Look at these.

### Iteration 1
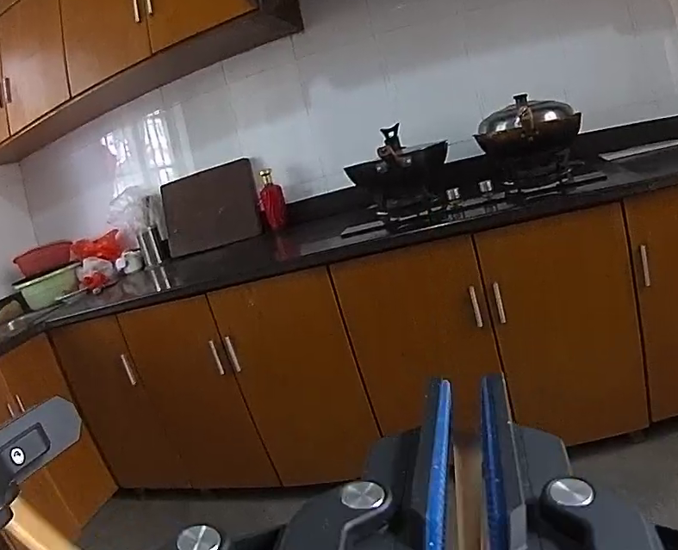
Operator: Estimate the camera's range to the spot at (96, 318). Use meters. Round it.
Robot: 1.6 m
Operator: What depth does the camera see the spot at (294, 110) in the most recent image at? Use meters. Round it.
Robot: 1.9 m
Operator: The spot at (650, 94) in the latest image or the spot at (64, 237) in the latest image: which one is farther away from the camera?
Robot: the spot at (64, 237) in the latest image

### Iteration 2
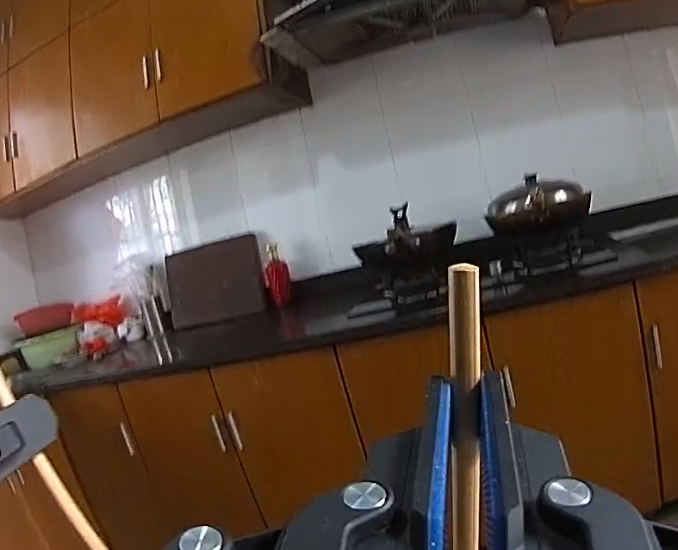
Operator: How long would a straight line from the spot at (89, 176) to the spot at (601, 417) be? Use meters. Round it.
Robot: 2.0 m
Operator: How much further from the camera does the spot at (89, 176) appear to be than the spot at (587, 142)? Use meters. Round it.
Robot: 0.4 m
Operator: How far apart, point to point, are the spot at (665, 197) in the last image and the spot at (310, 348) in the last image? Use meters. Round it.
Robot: 1.3 m
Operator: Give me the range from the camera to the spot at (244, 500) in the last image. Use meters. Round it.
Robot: 1.5 m

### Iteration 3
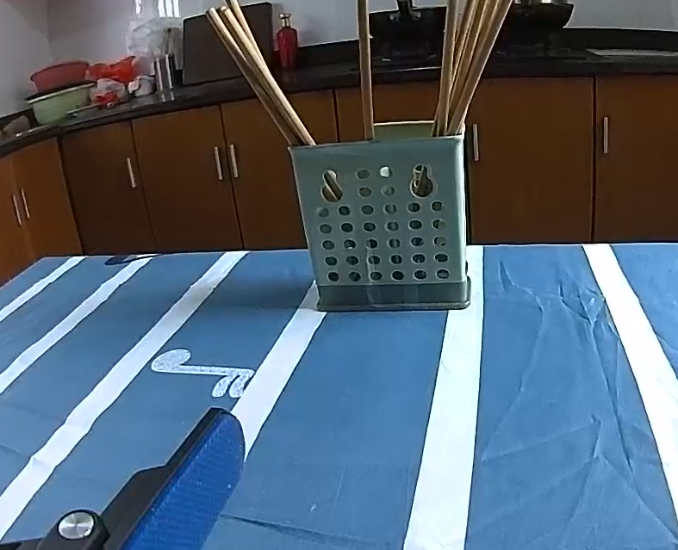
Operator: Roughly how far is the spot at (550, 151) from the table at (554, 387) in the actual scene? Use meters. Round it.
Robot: 1.3 m

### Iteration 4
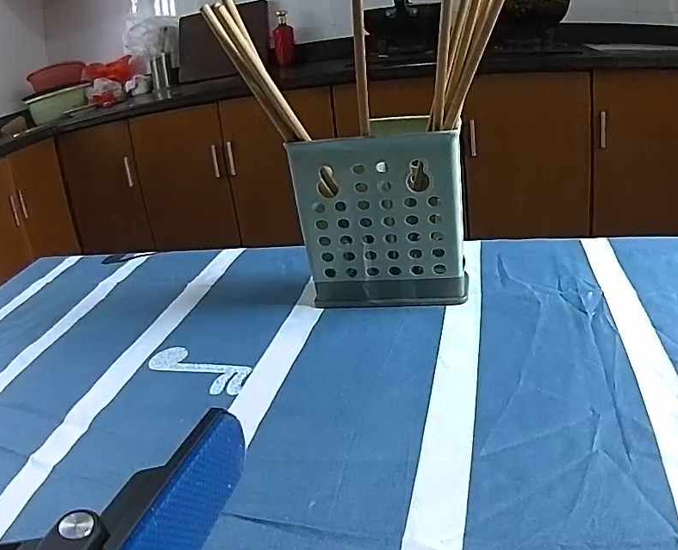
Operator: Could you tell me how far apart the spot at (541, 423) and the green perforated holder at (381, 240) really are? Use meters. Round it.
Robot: 0.2 m
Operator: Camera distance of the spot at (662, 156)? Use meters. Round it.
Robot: 1.3 m
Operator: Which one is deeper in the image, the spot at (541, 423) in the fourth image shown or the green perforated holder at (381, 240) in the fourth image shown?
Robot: the green perforated holder at (381, 240) in the fourth image shown
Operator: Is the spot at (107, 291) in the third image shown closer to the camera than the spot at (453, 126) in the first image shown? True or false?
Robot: true
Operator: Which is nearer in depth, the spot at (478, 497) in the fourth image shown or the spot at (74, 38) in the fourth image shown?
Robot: the spot at (478, 497) in the fourth image shown
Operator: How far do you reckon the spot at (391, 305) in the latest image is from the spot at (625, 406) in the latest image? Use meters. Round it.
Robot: 0.2 m
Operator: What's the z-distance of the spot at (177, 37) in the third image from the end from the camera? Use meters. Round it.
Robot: 1.6 m
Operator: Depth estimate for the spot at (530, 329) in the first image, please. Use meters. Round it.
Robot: 1.3 m
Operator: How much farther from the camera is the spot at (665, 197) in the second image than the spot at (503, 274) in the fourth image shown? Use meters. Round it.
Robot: 1.1 m
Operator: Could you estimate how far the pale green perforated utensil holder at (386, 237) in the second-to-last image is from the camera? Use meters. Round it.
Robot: 0.4 m
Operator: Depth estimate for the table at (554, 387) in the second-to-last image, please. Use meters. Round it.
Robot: 0.3 m
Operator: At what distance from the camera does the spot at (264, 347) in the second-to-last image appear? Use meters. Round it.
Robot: 0.4 m
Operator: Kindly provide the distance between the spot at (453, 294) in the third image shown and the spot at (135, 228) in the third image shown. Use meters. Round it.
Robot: 1.7 m
